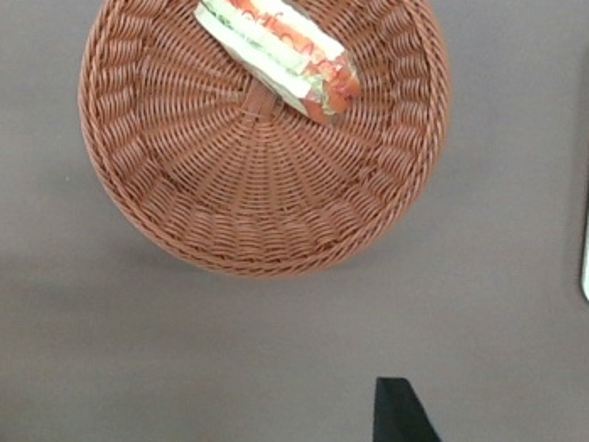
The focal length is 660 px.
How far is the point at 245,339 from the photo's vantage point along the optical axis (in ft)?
2.082

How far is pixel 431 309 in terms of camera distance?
2.088 feet

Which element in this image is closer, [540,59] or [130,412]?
[540,59]

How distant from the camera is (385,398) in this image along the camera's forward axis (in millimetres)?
141

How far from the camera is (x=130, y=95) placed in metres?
0.543

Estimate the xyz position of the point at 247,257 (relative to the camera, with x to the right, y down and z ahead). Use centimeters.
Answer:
(-4.1, 3.0, 56.2)

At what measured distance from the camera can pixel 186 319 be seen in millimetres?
624

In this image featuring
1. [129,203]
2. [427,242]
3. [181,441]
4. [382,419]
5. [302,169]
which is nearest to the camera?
[382,419]

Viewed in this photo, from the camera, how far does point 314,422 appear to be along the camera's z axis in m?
0.665

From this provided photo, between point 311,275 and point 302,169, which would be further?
point 311,275

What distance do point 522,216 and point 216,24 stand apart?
327 millimetres

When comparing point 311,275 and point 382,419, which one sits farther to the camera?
point 311,275

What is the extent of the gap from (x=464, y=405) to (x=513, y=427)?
2.18 inches

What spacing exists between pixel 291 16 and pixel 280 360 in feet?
1.101

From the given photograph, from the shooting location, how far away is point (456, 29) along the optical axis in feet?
1.842

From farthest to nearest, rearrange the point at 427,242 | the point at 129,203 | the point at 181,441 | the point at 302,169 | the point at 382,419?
the point at 181,441
the point at 427,242
the point at 302,169
the point at 129,203
the point at 382,419

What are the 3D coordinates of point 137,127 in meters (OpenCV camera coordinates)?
(-0.136, -0.081, 0.552)

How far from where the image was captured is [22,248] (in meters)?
0.593

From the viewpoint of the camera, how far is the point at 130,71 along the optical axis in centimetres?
53.5

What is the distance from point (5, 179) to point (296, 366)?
12.82 inches

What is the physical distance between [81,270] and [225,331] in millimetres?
147

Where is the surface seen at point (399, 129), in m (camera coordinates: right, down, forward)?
(0.087, -0.078, 0.557)

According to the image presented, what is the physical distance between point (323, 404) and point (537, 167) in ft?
0.987
